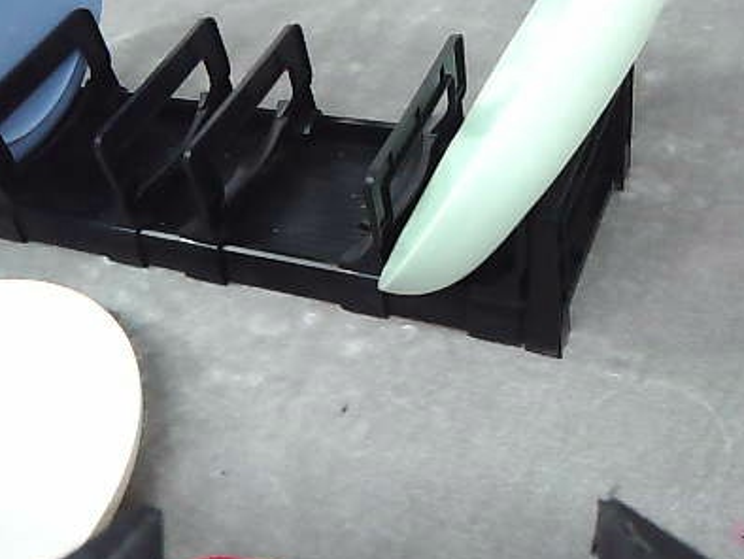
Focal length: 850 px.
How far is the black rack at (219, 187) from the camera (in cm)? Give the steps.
True size ≈ 13.6 cm
Opposite edges: (234, 282), (288, 27)
Size in pixels = sqrt((288 - 234)^2 + (282 - 27)^2) = 261 px
Depth = focal length * true size / size in pixels = 850 * 13.6 / 261 = 44.3 cm
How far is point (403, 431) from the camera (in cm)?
35.5
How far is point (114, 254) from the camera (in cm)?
45.5
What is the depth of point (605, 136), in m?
0.38
